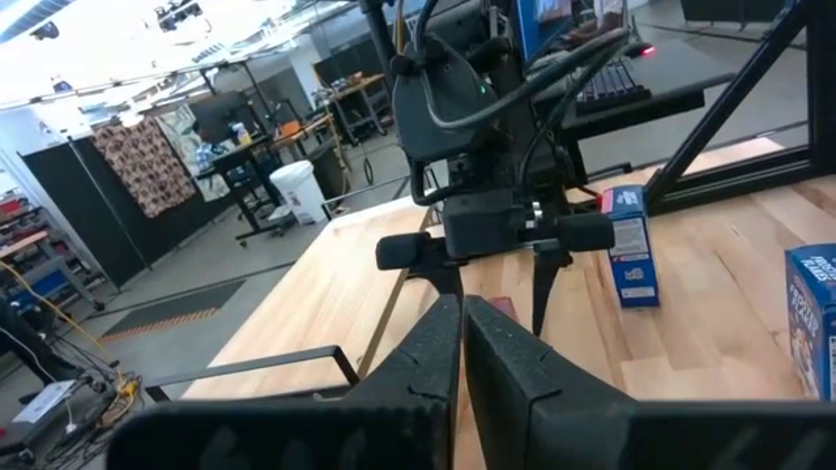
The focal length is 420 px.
The blue cereal box located at (811, 260) lies to the gripper's right.
Only counting the approach direction, the blue cereal box located at (811, 260) is forward of the fingertip plane by 168 millimetres.
